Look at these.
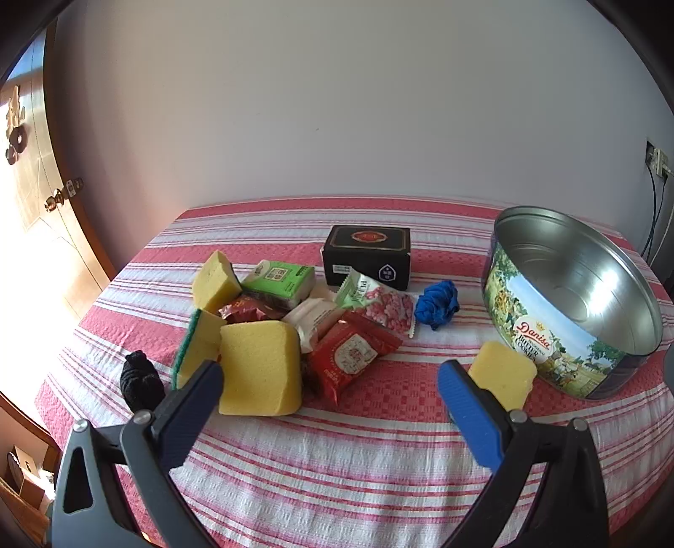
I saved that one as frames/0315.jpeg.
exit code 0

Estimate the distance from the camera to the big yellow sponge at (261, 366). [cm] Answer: 16.5 cm.
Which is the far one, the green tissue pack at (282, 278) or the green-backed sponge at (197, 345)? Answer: The green tissue pack.
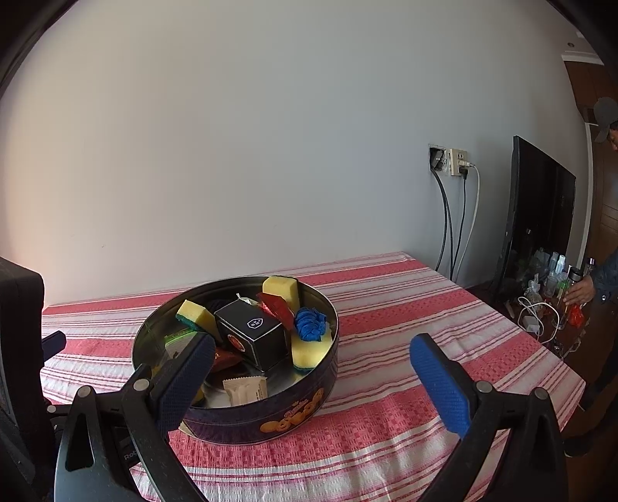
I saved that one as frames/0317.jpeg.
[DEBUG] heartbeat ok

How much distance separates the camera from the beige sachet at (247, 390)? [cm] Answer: 23.4 cm or so.
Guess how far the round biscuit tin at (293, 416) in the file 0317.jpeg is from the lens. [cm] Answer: Maybe 19.9 cm.
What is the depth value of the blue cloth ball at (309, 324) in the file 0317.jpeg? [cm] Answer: Around 28.5 cm.
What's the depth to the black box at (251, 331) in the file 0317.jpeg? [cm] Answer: Approximately 27.3 cm.
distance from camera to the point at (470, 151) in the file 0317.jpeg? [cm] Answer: 56.5 cm.
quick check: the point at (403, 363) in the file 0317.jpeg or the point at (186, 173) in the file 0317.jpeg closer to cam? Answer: That's the point at (403, 363) in the file 0317.jpeg.
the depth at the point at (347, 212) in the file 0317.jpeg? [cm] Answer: Looks like 54.9 cm.
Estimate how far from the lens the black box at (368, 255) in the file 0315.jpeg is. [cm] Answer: The depth is 23.5 cm.
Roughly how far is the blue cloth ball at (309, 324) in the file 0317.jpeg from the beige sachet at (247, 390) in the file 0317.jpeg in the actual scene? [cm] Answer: About 10.8 cm, straight-line.
